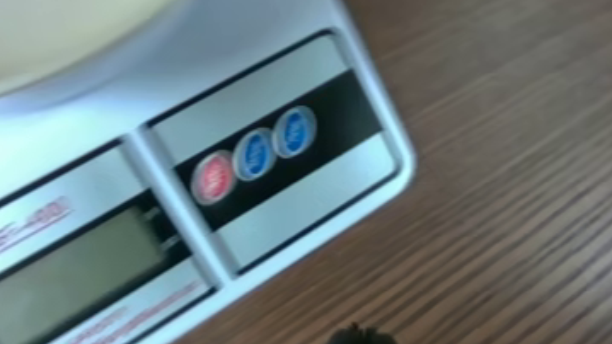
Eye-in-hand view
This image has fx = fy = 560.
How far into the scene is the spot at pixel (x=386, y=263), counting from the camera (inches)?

About 8.1 in.

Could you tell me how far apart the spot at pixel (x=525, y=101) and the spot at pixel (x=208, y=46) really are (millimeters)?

About 128 mm.

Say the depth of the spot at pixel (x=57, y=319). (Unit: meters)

About 0.166 m.

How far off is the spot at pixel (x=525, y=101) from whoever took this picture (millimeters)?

About 217 mm.

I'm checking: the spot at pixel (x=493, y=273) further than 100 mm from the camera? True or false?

True.

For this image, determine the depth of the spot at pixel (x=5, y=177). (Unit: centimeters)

About 15.9 cm.

